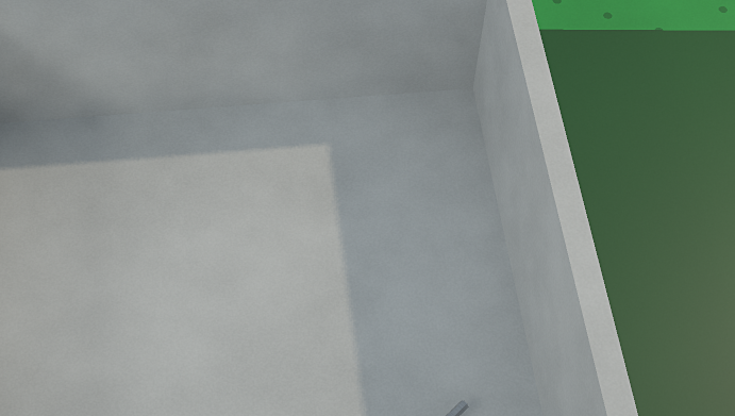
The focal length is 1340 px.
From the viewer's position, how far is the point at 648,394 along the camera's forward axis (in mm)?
448

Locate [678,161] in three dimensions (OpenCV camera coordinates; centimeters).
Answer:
(11.5, -1.7, 50.2)

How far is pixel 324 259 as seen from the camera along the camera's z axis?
469 millimetres

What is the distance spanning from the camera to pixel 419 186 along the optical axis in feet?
1.601

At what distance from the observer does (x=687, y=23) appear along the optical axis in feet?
1.780

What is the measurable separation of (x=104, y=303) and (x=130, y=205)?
41 millimetres

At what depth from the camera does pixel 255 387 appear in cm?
44.0

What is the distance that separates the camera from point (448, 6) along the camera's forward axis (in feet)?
1.558

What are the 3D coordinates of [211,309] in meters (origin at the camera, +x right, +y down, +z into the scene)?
(-0.053, 0.034, 0.456)

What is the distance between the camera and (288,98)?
50.6cm

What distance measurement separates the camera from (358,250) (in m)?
0.471

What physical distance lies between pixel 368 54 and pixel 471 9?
42 mm

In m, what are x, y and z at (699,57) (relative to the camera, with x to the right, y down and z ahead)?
(0.130, -0.059, 0.531)

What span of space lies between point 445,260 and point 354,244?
3.2 centimetres

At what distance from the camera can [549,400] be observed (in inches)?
16.82
